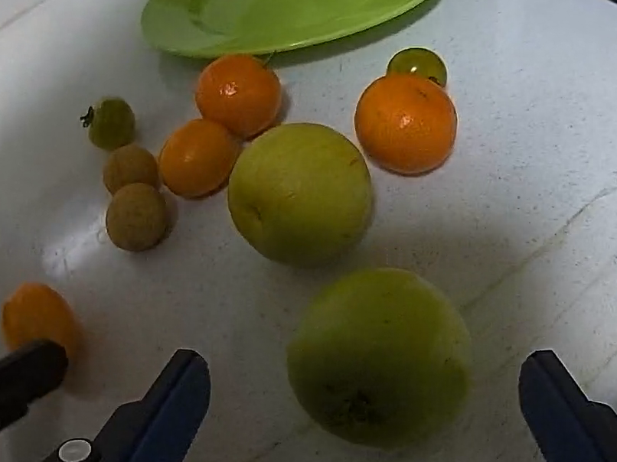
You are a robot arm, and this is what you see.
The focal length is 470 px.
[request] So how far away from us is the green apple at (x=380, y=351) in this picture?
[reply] 0.107 metres
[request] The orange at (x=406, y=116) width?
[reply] 0.041 metres
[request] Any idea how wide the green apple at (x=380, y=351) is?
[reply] 0.045 metres
